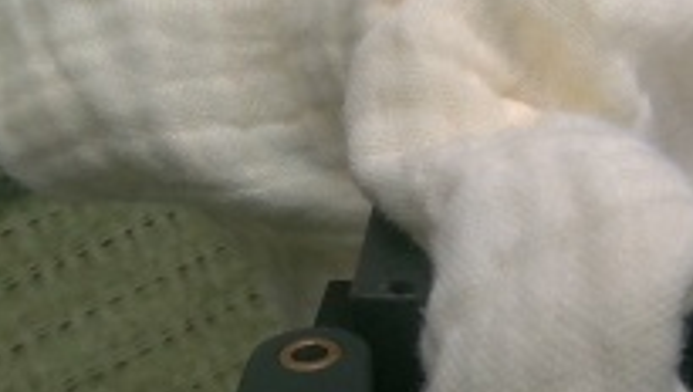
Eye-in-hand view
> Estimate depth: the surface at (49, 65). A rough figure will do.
13 cm from the camera.
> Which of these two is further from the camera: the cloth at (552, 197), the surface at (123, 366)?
The more distant is the surface at (123, 366).
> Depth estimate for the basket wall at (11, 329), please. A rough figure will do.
Around 34 cm.
